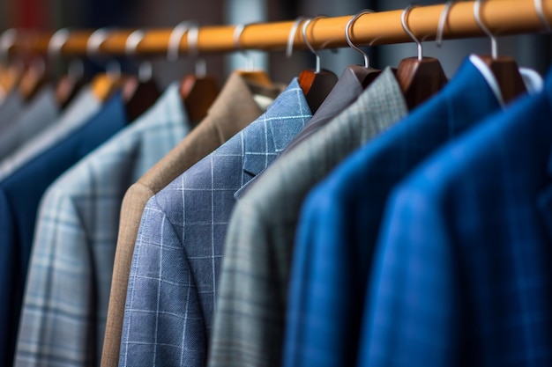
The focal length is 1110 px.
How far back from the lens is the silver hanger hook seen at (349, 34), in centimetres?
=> approx. 153.6cm
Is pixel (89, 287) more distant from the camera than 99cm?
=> yes
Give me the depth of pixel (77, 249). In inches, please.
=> approx. 66.4in
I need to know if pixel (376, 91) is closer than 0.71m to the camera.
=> no
